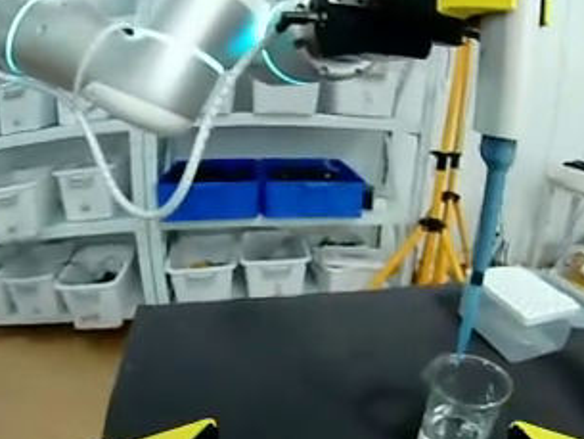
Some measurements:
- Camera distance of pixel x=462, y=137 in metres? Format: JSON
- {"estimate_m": 1.84}
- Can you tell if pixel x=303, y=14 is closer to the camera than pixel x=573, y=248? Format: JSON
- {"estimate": true}
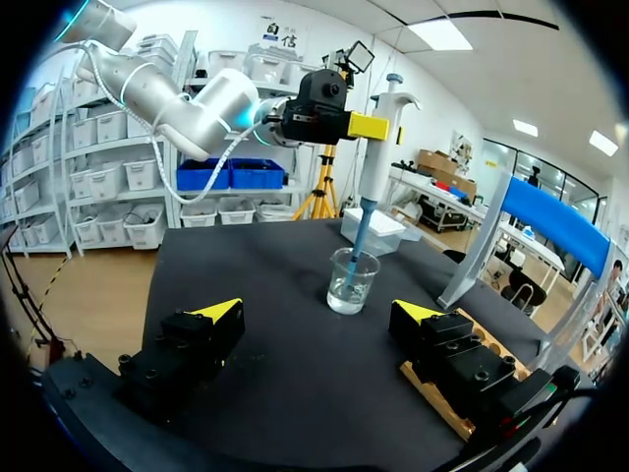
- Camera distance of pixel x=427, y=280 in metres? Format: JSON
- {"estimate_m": 0.40}
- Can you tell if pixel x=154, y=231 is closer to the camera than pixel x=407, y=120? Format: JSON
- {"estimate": true}
